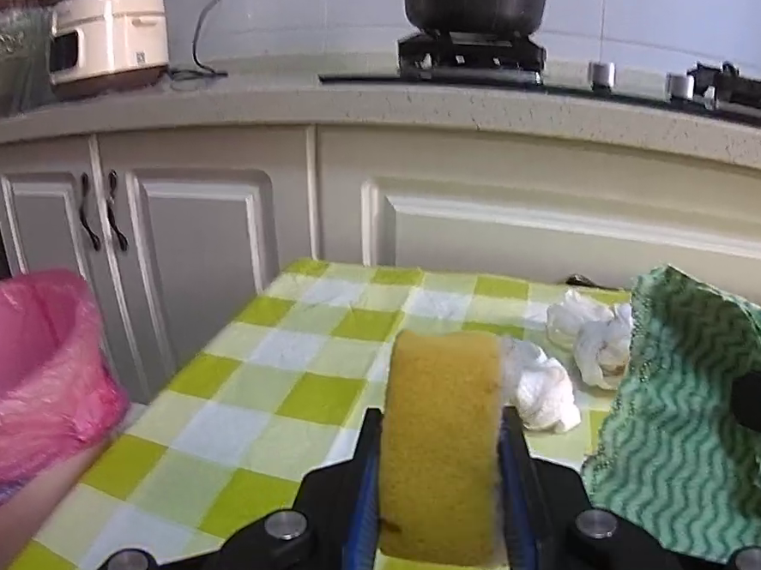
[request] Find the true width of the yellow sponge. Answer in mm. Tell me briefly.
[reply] I'd say 23 millimetres.
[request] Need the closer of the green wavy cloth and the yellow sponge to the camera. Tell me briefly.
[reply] the yellow sponge
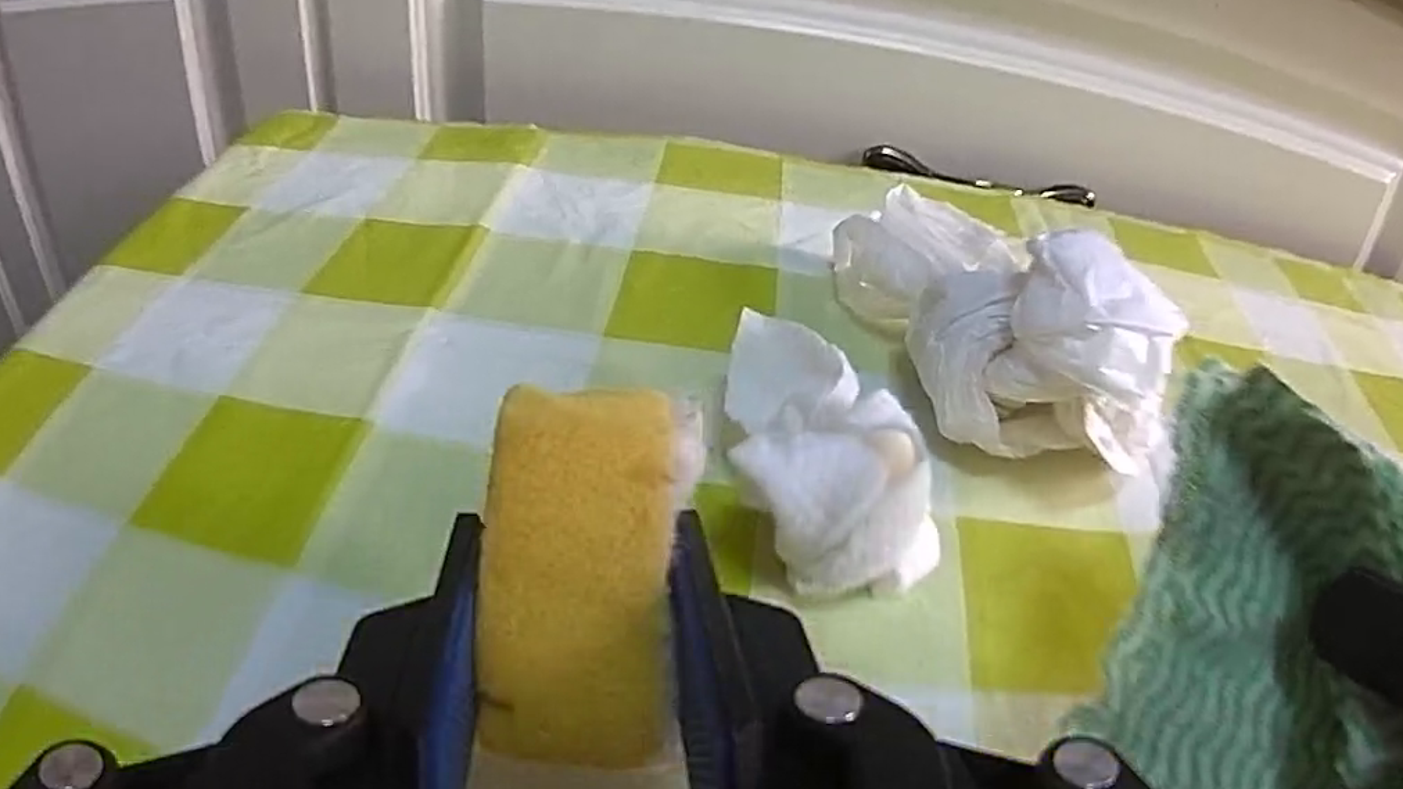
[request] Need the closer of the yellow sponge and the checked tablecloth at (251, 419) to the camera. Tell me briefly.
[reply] the yellow sponge
